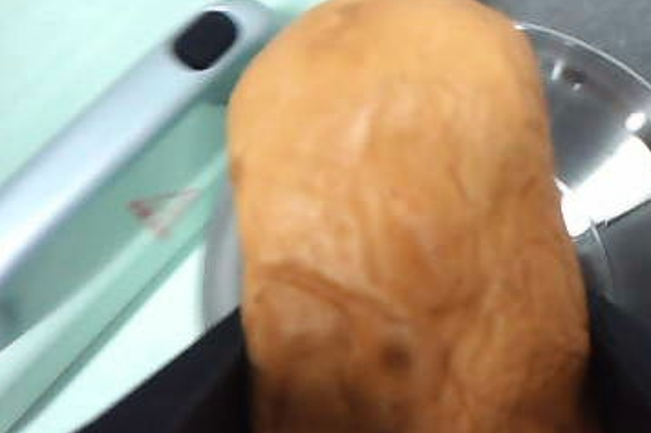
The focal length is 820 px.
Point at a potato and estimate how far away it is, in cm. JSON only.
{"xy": [408, 291], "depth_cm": 9.5}
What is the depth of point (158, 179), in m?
0.28
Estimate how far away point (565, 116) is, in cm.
26.3
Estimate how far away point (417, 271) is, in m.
0.10
